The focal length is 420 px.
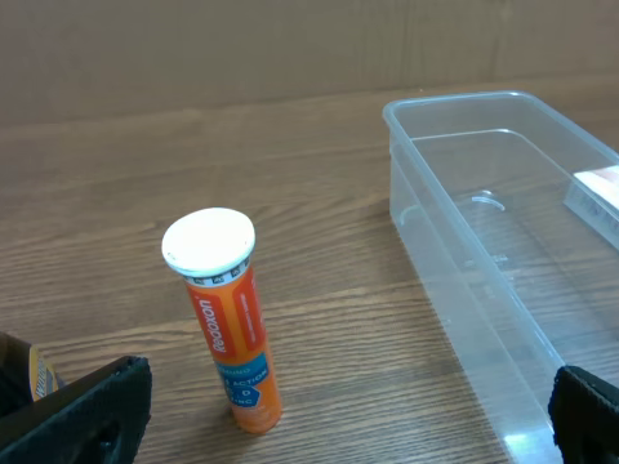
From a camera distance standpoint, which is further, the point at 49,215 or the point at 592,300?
the point at 49,215

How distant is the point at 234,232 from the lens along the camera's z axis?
161 mm

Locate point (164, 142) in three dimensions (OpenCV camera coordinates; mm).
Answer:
(-171, -107, 516)

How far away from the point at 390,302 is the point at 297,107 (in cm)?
35.8

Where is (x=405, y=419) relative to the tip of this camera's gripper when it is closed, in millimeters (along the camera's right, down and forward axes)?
(47, 74, 140)

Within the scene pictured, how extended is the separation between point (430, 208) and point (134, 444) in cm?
20.6

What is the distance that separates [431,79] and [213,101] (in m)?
0.317

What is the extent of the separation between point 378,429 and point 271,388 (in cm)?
6.8

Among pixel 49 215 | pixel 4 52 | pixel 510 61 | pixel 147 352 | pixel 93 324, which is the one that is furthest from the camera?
pixel 510 61

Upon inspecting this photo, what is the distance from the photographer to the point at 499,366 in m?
0.202

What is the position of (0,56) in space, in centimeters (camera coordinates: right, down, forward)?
(-36.4, -20.9, 53.2)

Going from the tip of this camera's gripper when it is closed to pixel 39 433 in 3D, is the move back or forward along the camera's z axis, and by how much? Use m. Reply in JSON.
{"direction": "back", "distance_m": 0.028}

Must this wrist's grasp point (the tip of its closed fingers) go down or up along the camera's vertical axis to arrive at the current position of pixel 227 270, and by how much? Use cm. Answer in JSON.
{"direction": "up", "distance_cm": 2.0}

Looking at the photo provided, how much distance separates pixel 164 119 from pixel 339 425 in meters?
0.464

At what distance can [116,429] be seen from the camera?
87 millimetres

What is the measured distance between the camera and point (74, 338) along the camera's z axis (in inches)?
11.83

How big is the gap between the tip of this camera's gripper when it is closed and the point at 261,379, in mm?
120

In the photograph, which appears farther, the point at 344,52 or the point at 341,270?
the point at 344,52

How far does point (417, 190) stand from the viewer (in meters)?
0.273

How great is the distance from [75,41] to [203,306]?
508mm

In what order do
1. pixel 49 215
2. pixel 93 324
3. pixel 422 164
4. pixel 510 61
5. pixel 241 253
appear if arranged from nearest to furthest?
pixel 241 253
pixel 422 164
pixel 93 324
pixel 49 215
pixel 510 61

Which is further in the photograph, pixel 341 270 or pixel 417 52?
pixel 417 52

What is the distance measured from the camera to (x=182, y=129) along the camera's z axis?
538 millimetres

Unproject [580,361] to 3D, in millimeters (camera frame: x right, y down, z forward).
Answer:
(175, 84, 252)

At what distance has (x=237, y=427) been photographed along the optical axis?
0.792ft

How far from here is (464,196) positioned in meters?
0.389

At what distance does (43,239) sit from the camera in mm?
388
